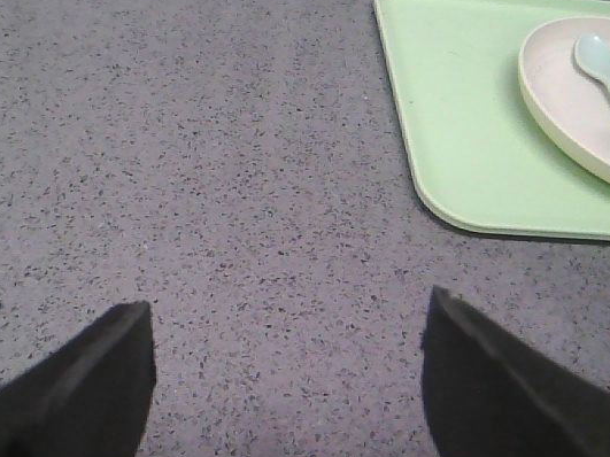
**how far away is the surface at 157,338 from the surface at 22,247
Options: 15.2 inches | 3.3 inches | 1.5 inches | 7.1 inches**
3.3 inches

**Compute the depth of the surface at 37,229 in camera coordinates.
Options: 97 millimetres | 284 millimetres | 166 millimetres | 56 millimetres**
284 millimetres

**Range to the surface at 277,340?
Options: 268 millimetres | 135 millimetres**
268 millimetres

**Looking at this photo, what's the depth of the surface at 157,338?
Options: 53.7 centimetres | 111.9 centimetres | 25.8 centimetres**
25.8 centimetres

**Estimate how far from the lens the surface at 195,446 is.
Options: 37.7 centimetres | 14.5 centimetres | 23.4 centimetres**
23.4 centimetres

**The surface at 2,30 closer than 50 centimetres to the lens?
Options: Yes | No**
Yes

